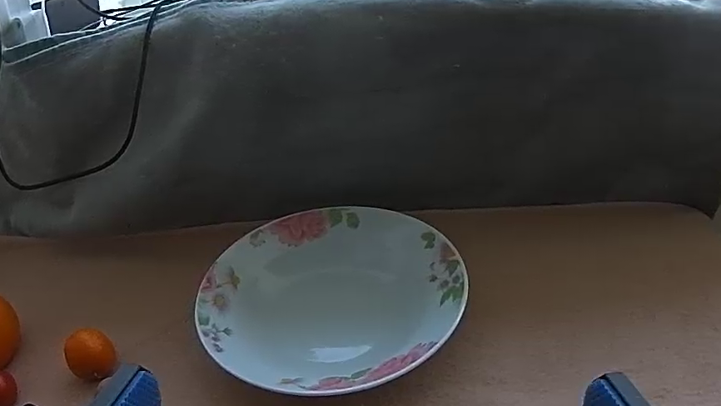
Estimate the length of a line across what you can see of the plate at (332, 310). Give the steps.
Real span ≈ 18.0 cm
Edges: (193, 308), (468, 295)
Span in the image = √((468 − 193)² + (308 − 295)²) = 275 px
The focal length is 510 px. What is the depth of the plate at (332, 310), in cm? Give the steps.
Depth = focal length × real span ÷ span in the image = 510 × 18.0 ÷ 275 = 33.4 cm
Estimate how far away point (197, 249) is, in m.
0.42
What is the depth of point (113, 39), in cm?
35.0
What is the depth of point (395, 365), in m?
0.28
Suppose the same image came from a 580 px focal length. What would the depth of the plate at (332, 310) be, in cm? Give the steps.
Depth = focal length × real span ÷ span in the image = 580 × 18.0 ÷ 275 = 38.0 cm
